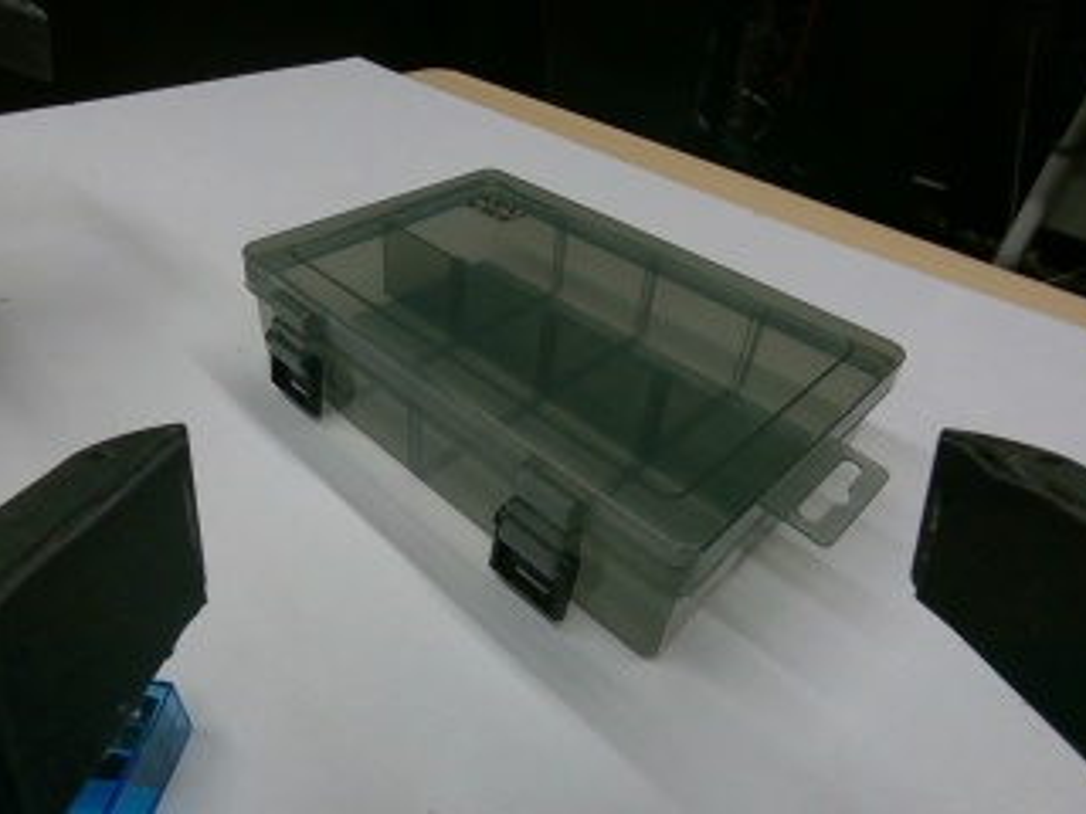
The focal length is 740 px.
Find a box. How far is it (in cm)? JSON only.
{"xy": [609, 391], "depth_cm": 25.5}
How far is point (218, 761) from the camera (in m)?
0.174
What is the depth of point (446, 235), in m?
0.341
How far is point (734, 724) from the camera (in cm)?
18.7
